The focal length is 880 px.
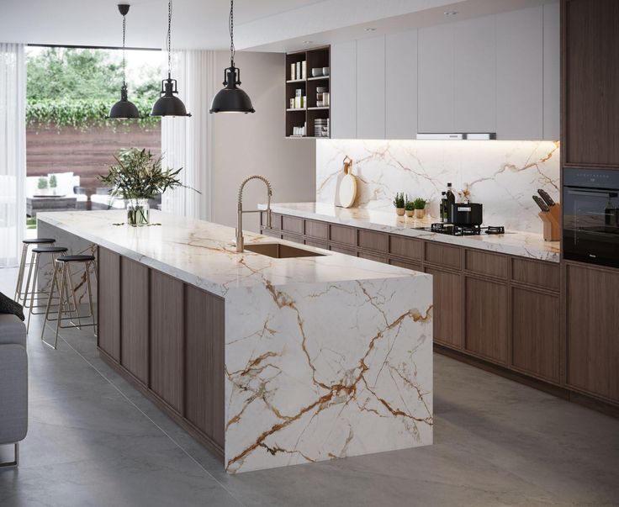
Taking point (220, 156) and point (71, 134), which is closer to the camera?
point (220, 156)

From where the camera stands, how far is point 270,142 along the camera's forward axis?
35.6ft

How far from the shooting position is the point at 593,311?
4.86 meters

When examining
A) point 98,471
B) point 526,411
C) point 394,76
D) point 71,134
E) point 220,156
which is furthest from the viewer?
point 71,134

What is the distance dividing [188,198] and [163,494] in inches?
282

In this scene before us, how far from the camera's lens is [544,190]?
6.06 metres

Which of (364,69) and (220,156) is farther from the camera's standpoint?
(220,156)

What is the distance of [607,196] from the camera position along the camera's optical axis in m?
4.70

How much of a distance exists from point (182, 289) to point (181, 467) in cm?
94

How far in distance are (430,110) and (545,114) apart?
127 centimetres

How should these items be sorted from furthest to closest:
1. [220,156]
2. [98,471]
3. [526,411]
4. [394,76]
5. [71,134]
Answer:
[71,134] → [220,156] → [394,76] → [526,411] → [98,471]

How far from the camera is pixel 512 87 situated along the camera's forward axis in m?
5.91

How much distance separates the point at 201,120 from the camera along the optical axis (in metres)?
10.6

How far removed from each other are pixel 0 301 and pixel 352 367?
5.86 ft

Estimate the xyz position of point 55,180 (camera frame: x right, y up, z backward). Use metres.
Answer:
(-3.70, 1.07, -12.77)

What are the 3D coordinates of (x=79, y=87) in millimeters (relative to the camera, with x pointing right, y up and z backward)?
(-3810, 2758, -14492)

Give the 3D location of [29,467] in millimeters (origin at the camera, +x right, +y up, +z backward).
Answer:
(-1308, -997, -4082)

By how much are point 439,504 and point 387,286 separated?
109cm

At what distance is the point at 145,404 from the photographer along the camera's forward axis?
5.08 meters

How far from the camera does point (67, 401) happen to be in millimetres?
5145

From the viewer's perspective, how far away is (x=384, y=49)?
24.0ft

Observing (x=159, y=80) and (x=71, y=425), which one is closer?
(x=71, y=425)

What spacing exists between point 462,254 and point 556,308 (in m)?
0.92
